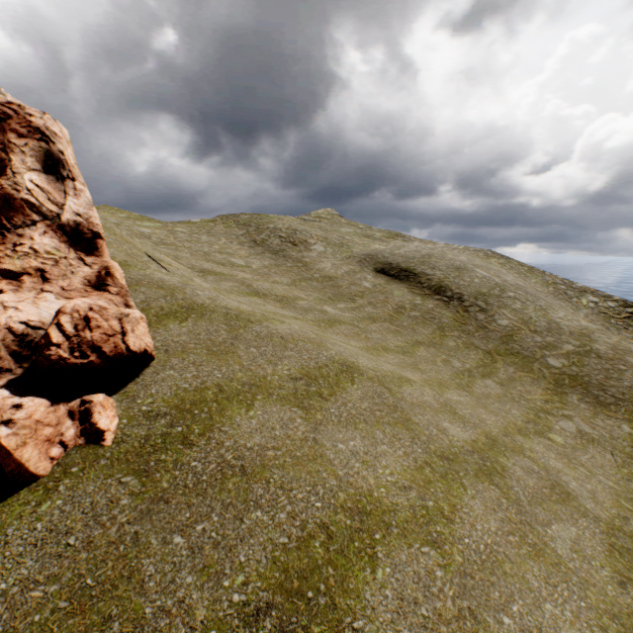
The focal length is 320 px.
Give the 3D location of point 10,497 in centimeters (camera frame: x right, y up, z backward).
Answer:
(-386, -229, -399)

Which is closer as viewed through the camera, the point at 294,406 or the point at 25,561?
the point at 25,561

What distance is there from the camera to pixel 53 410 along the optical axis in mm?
4672

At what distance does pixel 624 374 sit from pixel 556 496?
492 inches

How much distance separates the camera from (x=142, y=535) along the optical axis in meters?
3.95

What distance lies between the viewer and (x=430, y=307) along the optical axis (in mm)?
21422

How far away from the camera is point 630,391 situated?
1488cm

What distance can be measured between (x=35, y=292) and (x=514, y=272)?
42.5 meters

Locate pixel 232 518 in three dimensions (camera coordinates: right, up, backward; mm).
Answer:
(-1129, -2733, -4277)

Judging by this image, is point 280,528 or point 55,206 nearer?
point 280,528

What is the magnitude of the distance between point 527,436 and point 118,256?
48.5ft

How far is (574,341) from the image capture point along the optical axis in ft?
59.5

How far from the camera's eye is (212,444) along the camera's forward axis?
5.10 metres

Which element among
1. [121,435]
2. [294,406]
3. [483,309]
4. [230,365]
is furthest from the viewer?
[483,309]

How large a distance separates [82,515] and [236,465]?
1951mm

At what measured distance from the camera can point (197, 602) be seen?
138 inches

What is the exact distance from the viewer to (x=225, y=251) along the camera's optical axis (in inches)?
997

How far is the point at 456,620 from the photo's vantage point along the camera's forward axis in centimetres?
393

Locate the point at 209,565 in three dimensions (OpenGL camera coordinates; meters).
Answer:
(-1.29, -2.99, -3.81)

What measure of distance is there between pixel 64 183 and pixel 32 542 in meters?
8.15

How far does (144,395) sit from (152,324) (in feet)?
7.35

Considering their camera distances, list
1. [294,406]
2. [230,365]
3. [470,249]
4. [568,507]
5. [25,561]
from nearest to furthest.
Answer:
[25,561], [294,406], [230,365], [568,507], [470,249]

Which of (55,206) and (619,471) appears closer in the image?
(55,206)
